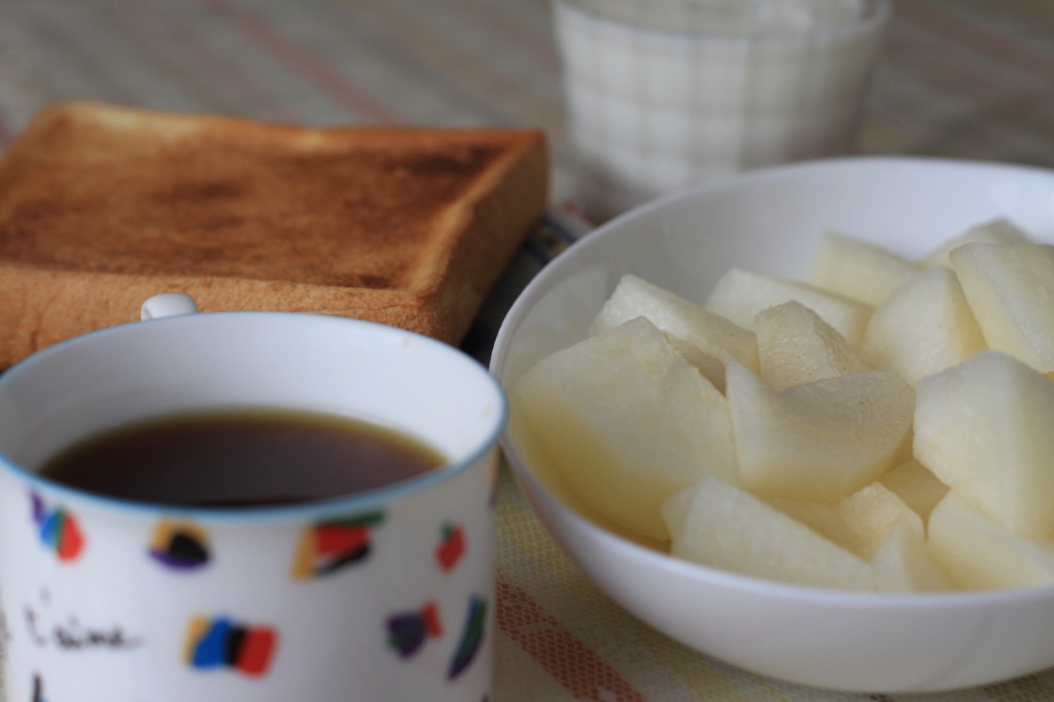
Operator: Give your best guess for how wide the cut fruit piece at pixel (626, 423) is. Measure in meters.
Robot: 0.033
Operator: From end to end, how long is the dark coffee in mug (meters)?
Robot: 0.064
